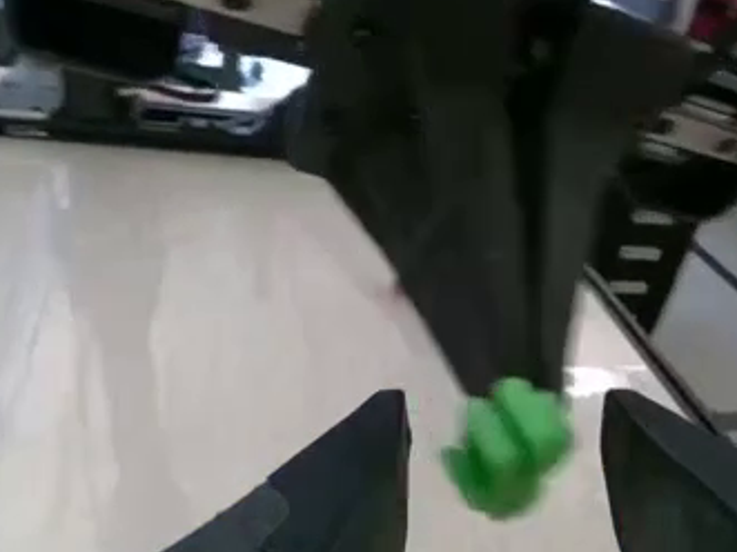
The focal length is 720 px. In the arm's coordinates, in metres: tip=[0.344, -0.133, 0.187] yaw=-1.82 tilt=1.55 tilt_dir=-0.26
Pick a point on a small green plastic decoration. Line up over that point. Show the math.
Small green plastic decoration: at (513, 448)
Spot straight below the gripper: (504, 425)
Offset right in the image ≈ -0.001 m
Offset up in the image ≈ -0.015 m
Image right, in the arm's axes = (cos(yaw), sin(yaw)) = (cos(-1.82), sin(-1.82)) = (-0.247, -0.969)
Image up, in the arm's axes = (-sin(yaw), cos(yaw)) = (0.969, -0.247)
Move = offset right × image right + offset up × image up = -0.001 × (-0.247, -0.969) + (-0.015) × (0.969, -0.247) = (-0.014, 0.005) m
New position = tip + move = (0.344, -0.133) + (-0.014, 0.005) = (0.330, -0.128) m
Distance to move = √((-0.014)² + 0.005²) = 0.015 m
Lined up already (within 0.02 m)? 0.015 < 0.02, so yes
